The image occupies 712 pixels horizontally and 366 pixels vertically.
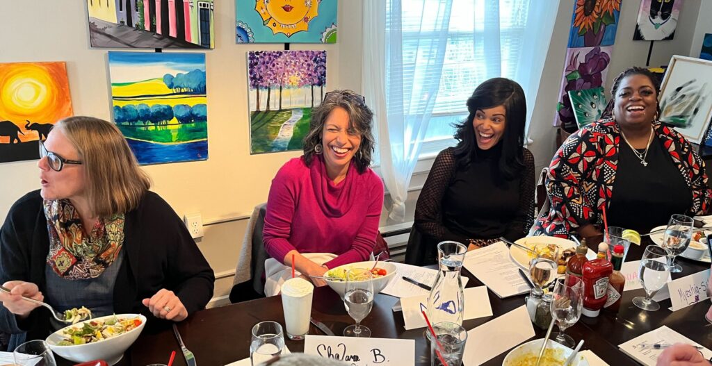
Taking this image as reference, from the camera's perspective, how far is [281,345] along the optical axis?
1067 mm

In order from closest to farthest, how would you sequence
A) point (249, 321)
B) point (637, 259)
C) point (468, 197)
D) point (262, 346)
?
1. point (262, 346)
2. point (249, 321)
3. point (637, 259)
4. point (468, 197)

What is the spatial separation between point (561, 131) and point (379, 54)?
5.08 feet

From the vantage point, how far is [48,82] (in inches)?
79.7

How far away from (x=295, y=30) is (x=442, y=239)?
1235mm

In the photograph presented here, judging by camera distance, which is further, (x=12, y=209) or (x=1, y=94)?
(x=1, y=94)

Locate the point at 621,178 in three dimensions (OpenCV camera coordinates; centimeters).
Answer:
(119, -2, 226)

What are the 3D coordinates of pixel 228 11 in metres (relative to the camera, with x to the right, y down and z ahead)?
(-0.59, -0.79, 2.32)

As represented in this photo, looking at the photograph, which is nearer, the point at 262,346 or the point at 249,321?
the point at 262,346

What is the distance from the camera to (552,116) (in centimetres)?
352

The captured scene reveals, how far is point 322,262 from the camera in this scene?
1.87 meters

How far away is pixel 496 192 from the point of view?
2240 mm

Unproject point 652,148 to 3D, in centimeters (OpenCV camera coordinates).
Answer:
(136, -16, 231)

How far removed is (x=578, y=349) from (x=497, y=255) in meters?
0.64

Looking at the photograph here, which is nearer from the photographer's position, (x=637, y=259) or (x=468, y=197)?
(x=637, y=259)

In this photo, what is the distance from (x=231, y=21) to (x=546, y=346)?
6.30ft

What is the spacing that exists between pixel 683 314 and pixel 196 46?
210cm

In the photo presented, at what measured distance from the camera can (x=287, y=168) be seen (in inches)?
75.1

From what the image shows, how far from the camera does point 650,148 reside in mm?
2311

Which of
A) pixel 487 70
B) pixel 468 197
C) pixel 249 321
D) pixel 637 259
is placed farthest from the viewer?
pixel 487 70

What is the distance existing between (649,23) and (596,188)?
6.92ft

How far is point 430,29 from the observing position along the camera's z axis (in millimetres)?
2855

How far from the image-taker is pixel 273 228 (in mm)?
1879
